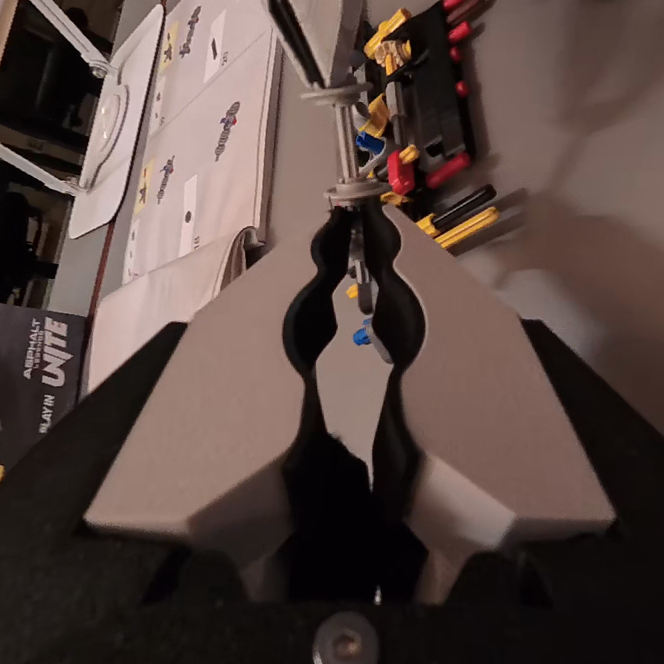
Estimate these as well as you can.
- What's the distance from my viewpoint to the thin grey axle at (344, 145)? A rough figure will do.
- 5 inches.
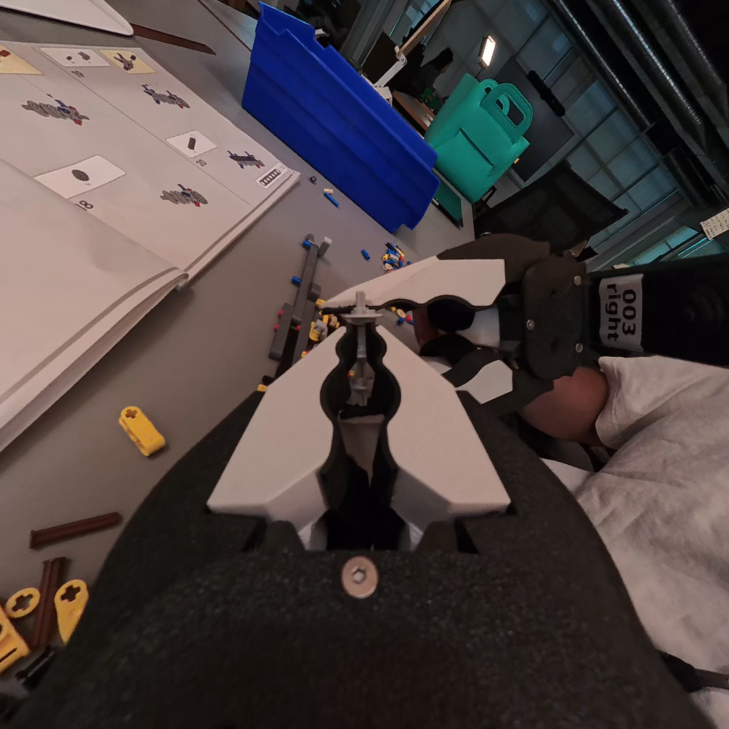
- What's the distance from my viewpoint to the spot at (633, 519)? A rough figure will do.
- 10 inches.
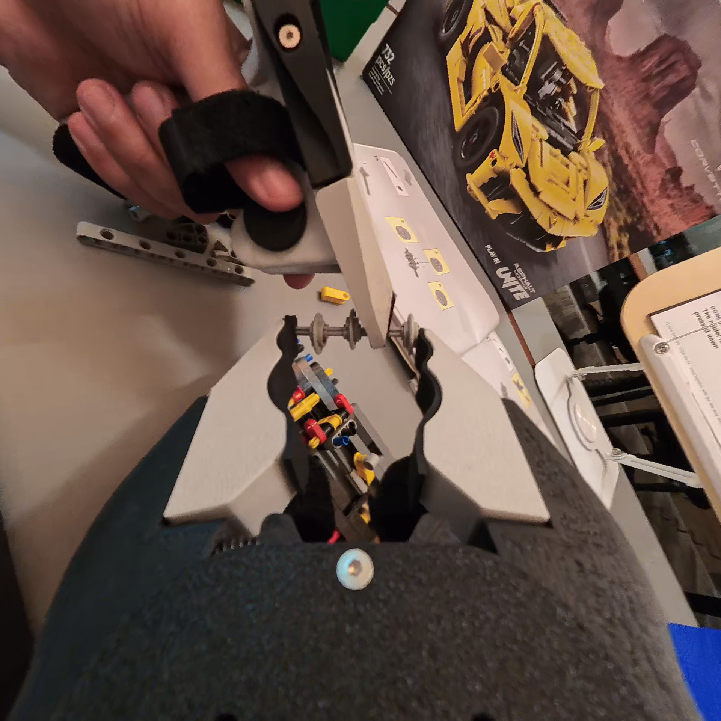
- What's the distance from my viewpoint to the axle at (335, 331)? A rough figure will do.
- 5 inches.
